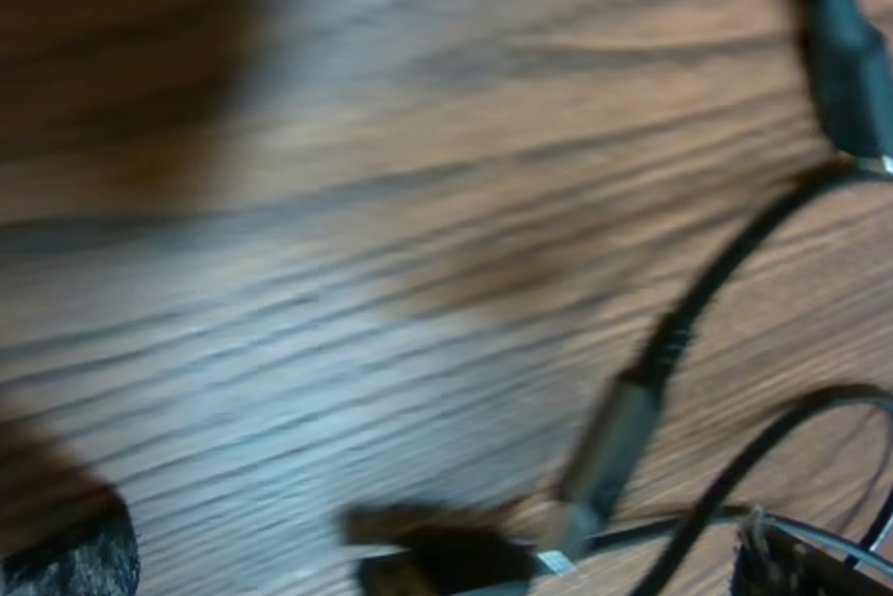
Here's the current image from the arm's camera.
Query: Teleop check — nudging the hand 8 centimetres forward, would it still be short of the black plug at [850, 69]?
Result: No
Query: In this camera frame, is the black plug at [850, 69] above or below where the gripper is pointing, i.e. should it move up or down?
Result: Up
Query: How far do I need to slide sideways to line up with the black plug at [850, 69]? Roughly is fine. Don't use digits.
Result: Seven centimetres right
